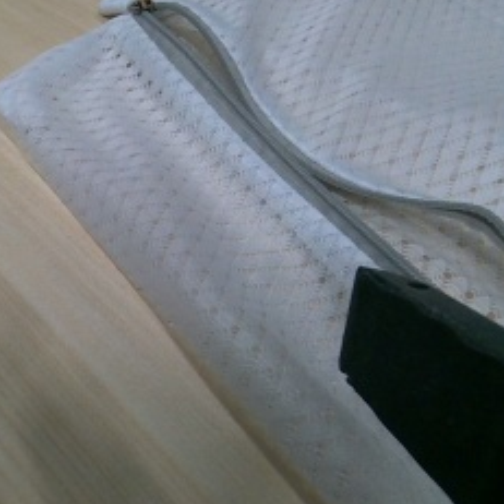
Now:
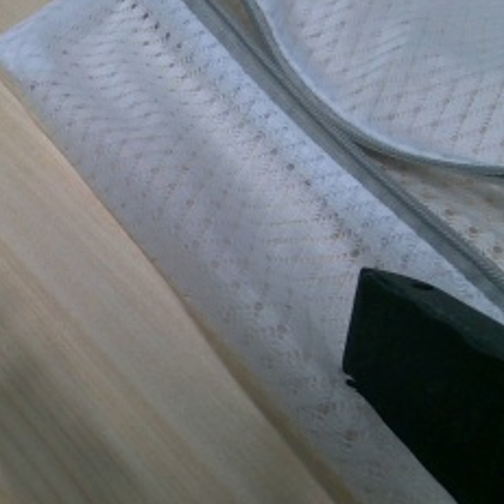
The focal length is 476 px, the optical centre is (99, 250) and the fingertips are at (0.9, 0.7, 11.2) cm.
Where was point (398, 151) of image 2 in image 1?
[357, 187]
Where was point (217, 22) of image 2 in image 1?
[193, 71]
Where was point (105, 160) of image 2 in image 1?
[94, 198]
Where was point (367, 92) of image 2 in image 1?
[330, 133]
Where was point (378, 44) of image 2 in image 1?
[339, 90]
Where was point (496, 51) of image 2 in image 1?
[443, 95]
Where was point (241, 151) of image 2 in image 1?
[217, 188]
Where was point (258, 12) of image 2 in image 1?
[230, 61]
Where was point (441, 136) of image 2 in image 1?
[398, 172]
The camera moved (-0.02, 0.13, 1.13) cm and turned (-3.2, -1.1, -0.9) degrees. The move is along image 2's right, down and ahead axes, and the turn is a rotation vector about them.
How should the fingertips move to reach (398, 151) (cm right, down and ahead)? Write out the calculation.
Same point in image 1: (357, 187)
Lens distortion: small
Without the rotation = (357, 187) rotated by (3.2, 1.1, 0.9) degrees = (372, 163)
Shift in x = 372 − 398 = -26 px
Pixels from centre = 372 − 99 = 273 px
Depth = (focal length × move right − pixels from centre × move ahead) / shift = (476 × (-0.02) − 273 × 1.13) / (-26) = (-9.52 − 308.49) / (-26) = -318.01 / (-26) = 12.2 cm
Right of the camera = (x − centre x) × depth / focal length = (398 − 99) × 12.2 / 476 = 7.7 cm
Down from the camera = (y − centre y) × depth / focal length = (151 − 250) × 12.2 / 476 = -2.5 cm
Offset = (right, down, depth) − fingertips = (7.7, -2.5, 12.2) − (0.9, 0.7, 11.2) = (6.8, -3.2, 1.0) cm
Between the fingers? no
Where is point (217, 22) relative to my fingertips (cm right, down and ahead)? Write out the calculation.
Same point in image 1: (193, 71)
Lens distortion: small
Without the rotation = (193, 71) rotated by (3.2, 1.1, 0.9) degrees = (208, 41)
Shift in y = 41 − 22 = 19 px
Pixels from centre = 41 − 250 = -209 px
Depth = (focal length × move down − pixels from centre × move ahead) / shift = (476 × 0.13 − (-209) × 1.13) / 19 = (61.88 − (-236.17)) / 19 = 298.05 / 19 = 15.7 cm
Right of the camera = (x − centre x) × depth / focal length = (217 − 99) × 15.7 / 476 = 3.9 cm
Down from the camera = (y − centre y) × depth / focal length = (22 − 250) × 15.7 / 476 = -7.5 cm
Offset = (right, down, depth) − fingertips = (3.9, -7.5, 15.7) − (0.9, 0.7, 11.2) = (3.0, -8.2, 4.5) cm
Between the fingers? no
